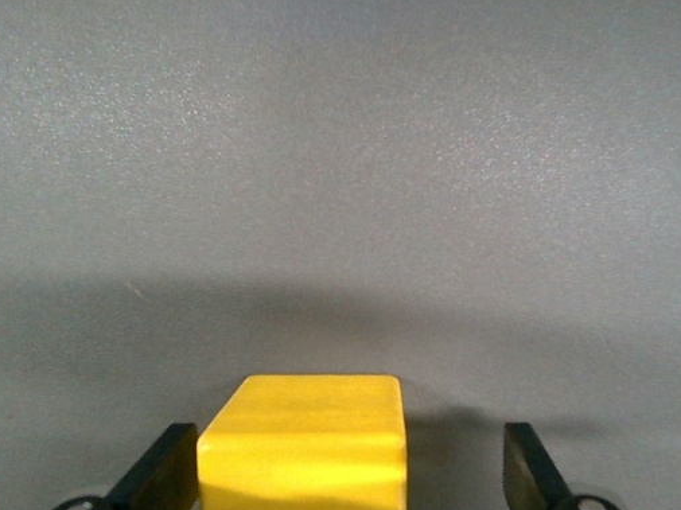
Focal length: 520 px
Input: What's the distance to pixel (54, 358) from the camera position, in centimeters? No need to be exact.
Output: 18cm
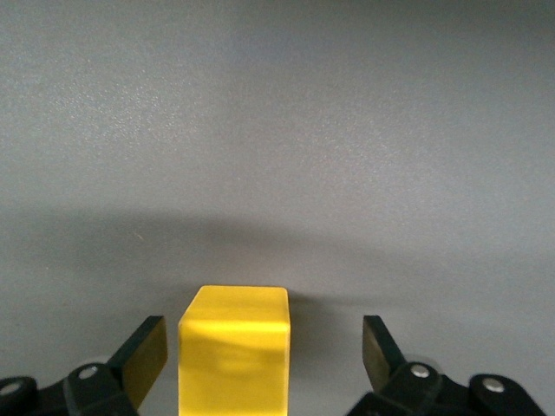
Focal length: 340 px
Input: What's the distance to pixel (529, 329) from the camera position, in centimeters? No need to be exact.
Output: 21cm
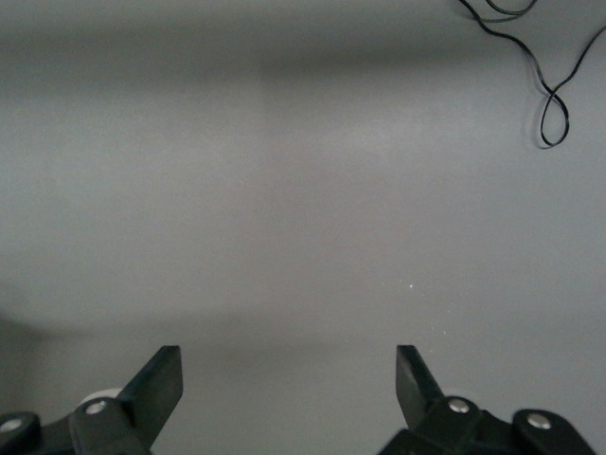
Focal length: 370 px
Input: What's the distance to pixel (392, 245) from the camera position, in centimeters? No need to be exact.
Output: 53cm
